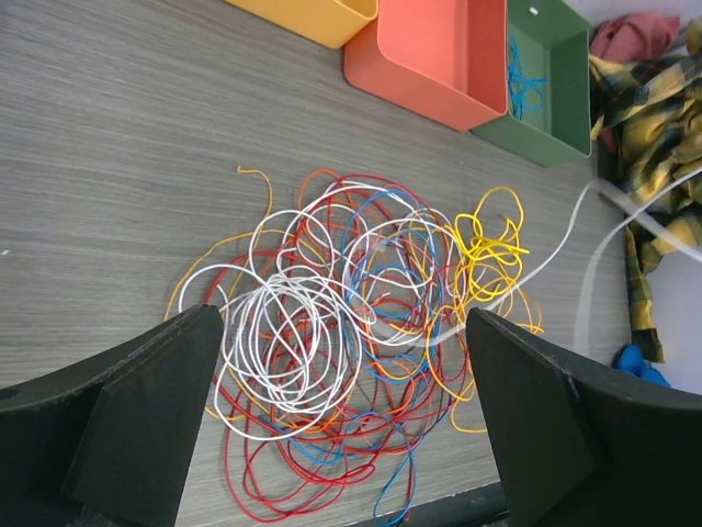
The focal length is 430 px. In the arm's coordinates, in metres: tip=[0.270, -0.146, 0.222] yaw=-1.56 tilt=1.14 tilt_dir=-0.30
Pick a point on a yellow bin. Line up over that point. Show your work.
Yellow bin: at (327, 22)
Where the gripper would land: (186, 329)
Gap right in the image ≈ 0.092 m
Gap up in the image ≈ 0.268 m
Image right, in the arm's axes = (cos(yaw), sin(yaw)) = (cos(-1.56), sin(-1.56)) = (0.011, -1.000)
Image up, in the arm's axes = (-sin(yaw), cos(yaw)) = (1.000, 0.011)
Move = gap right × image right + gap up × image up = 0.092 × (0.011, -1.000) + 0.268 × (1.000, 0.011) = (0.269, -0.089) m
Target = tip + move = (0.270, -0.146) + (0.269, -0.089) = (0.539, -0.235) m
Length of the move = √(0.269² + (-0.089)²) = 0.283 m
Already lined up (within 0.02 m)? 0.283 ≥ 0.02, so no
